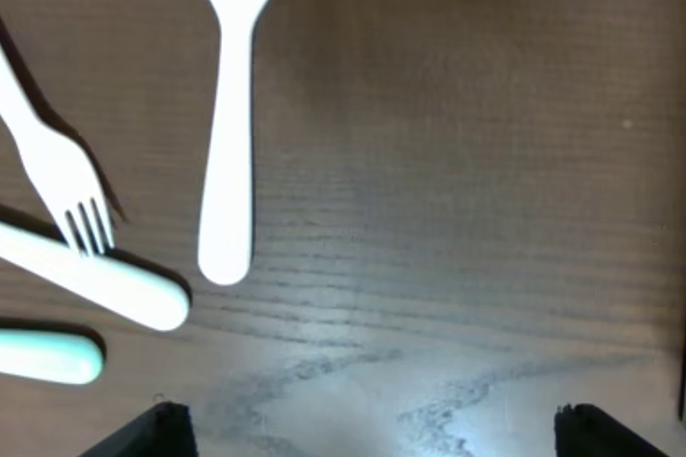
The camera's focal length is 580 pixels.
Quick question: the white fork at (56,163) or the pale handle at (227,193), which is closer to the gripper's fingertips? Return JSON.
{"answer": "pale handle"}

Which way, left or right, should the pale handle at (227,193) be dragged across the image to reach the spoon at (33,354)? Return JSON.
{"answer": "left"}

Looking at the picture, is the pale handle at (227,193) down or up from the spoon at (33,354)? Just say which. Return JSON.
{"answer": "up"}

